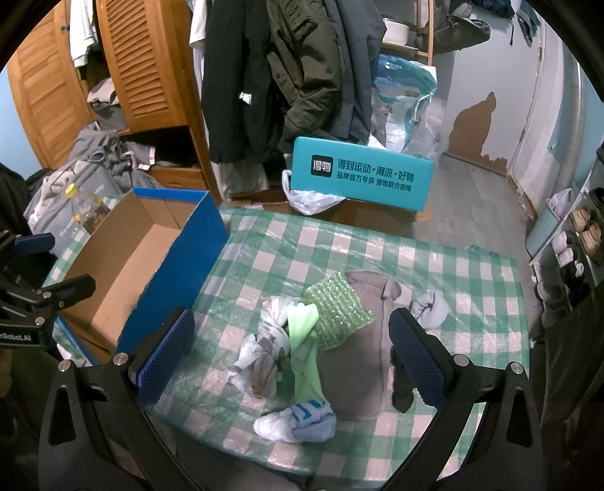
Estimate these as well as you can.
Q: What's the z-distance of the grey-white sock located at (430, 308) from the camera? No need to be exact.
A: Estimated at 29cm.
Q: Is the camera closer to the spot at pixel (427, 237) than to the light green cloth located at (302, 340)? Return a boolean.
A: false
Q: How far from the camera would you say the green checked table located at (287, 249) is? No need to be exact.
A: Roughly 41cm from the viewpoint.
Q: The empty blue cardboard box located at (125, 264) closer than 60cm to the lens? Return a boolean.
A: true
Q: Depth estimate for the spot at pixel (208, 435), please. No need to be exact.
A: Roughly 21cm.
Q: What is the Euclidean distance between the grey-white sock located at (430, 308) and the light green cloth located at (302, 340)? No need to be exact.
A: About 20cm, straight-line.
